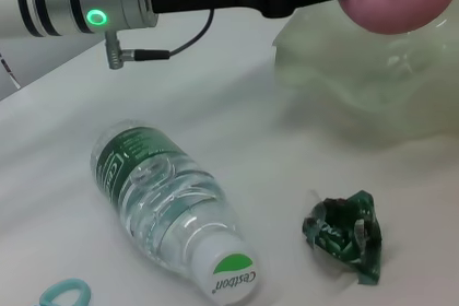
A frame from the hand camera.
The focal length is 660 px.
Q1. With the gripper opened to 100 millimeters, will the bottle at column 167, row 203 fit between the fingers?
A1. Yep.

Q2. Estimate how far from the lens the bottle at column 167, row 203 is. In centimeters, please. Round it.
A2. Approximately 36 centimeters.

